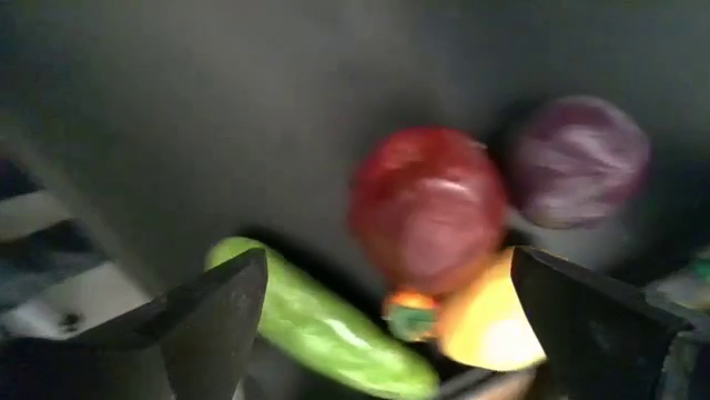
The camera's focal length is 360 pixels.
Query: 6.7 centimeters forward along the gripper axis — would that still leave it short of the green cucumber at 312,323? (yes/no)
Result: yes
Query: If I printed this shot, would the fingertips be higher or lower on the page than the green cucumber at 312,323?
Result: higher
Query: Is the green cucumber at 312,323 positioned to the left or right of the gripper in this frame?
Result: left
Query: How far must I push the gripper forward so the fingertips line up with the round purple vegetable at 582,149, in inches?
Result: 2.8
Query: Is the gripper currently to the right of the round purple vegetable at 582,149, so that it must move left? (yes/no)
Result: no
